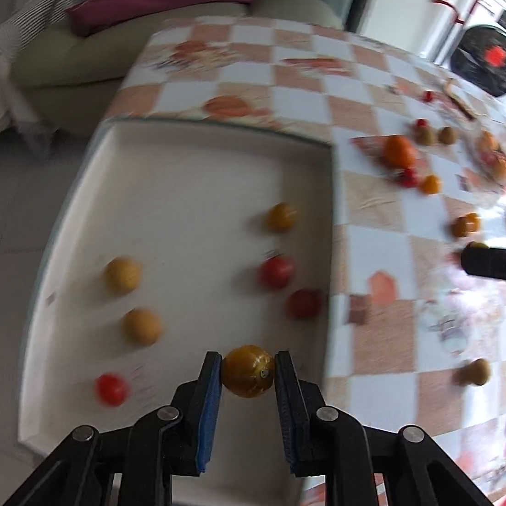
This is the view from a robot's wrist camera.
Query: what depth is the red tomato near column 276, row 272 at
Reply in plain English.
Result: 19.3 cm, roughly.
Query: Give me the width of the tan fruit, please. Reply in plain English.
Result: The tan fruit: about 2.7 cm.
Query: Give the depth of the yellow-orange cherry tomato near column 248, row 372 relative to the camera. Reply in plain English.
Result: It's 10.9 cm away.
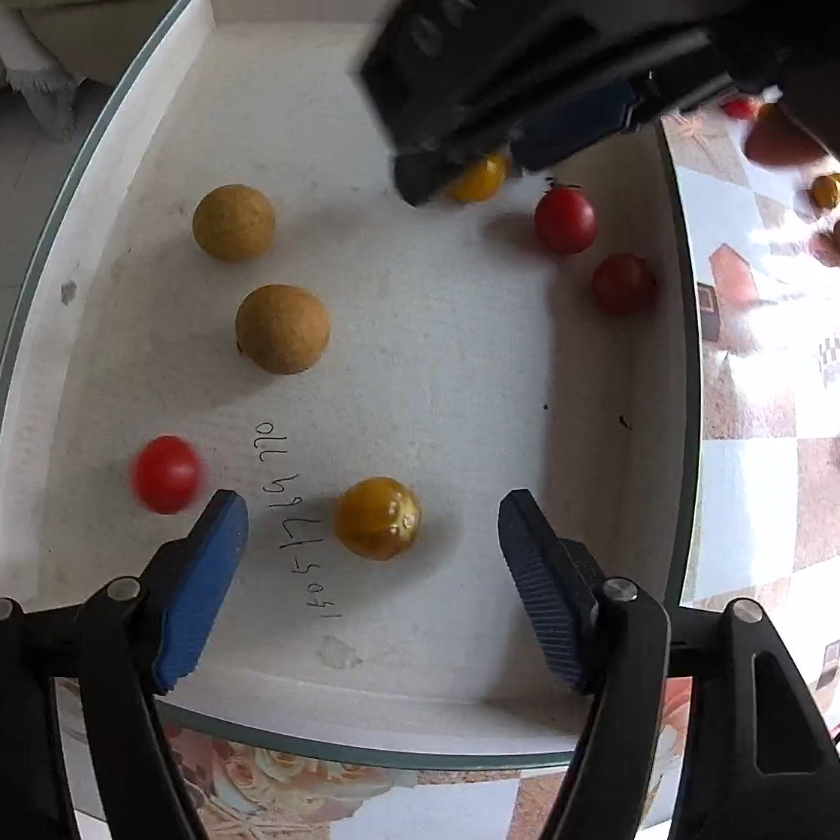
Query: what depth is the yellow-brown tomato at
Reply in plain English.
Result: 11.4 cm, roughly.
Query: Give me the width of the yellow-brown tomato, please. Reply in plain English.
Result: The yellow-brown tomato: about 2.3 cm.
Query: Give the depth of the shallow white tray relative to the camera. Reply in plain English.
Result: It's 15.4 cm away.
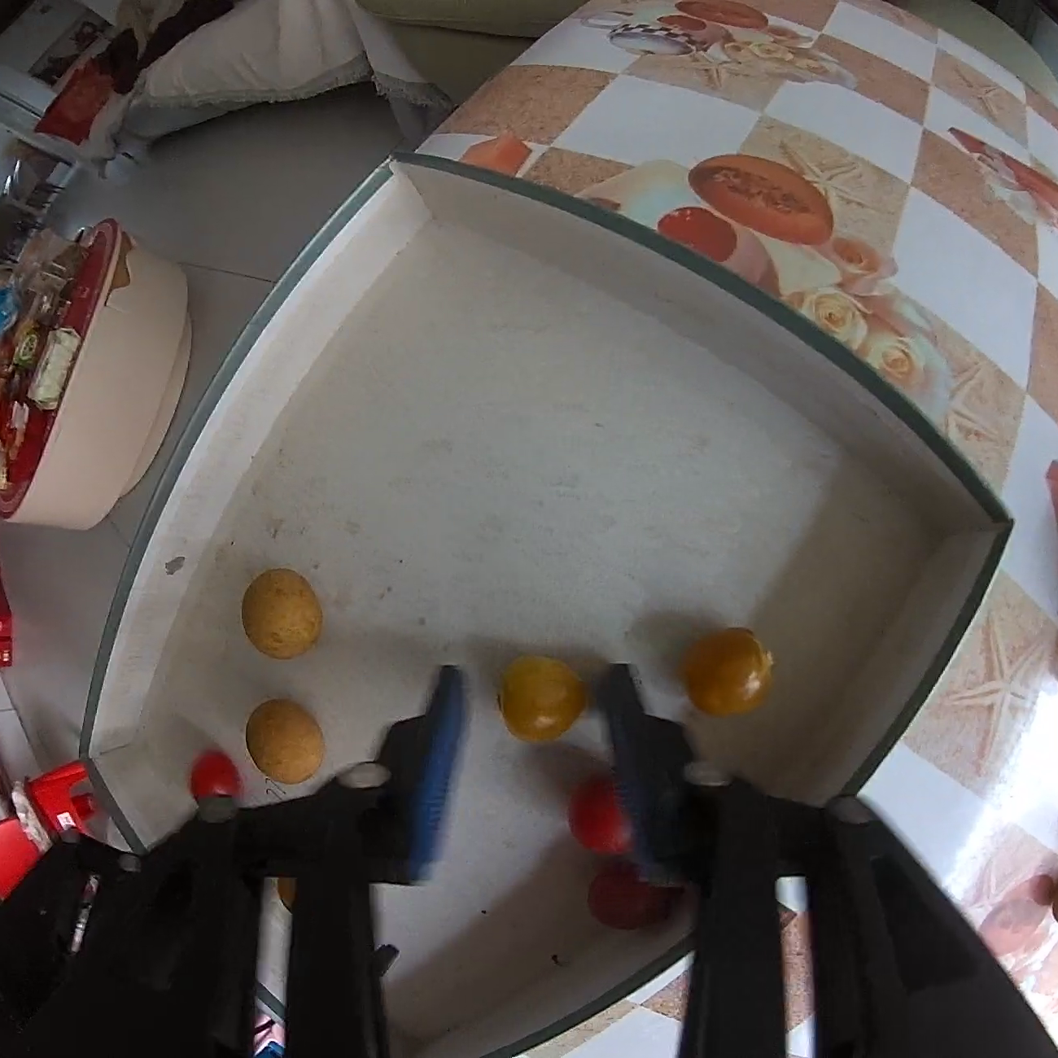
Query: what depth is the yellow tomato near column 543, row 698 at
Reply in plain English.
Result: 11.3 cm, roughly.
Query: Give me the width of the yellow tomato near column 543, row 698, please. Reply in plain English.
Result: The yellow tomato near column 543, row 698: about 2.2 cm.
Query: Give the depth of the orange tomato near column 730, row 670 relative to the camera. Reply in plain English.
Result: It's 10.7 cm away.
